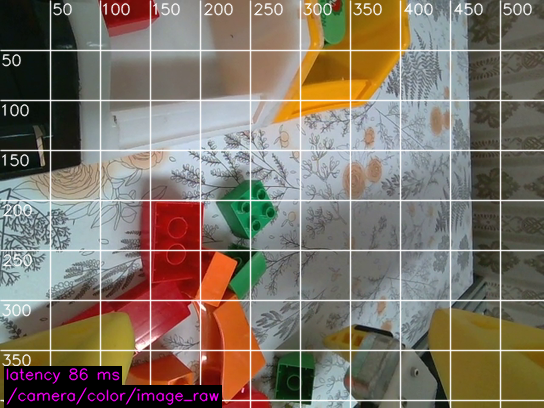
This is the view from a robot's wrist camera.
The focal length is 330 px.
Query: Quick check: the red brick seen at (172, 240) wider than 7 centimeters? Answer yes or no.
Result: No.
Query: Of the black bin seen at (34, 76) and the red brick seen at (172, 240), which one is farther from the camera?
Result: The red brick.
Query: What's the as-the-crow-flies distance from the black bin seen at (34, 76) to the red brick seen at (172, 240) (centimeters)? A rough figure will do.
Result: 11 centimeters.
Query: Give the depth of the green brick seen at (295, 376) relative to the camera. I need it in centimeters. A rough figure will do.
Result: 29 centimeters.
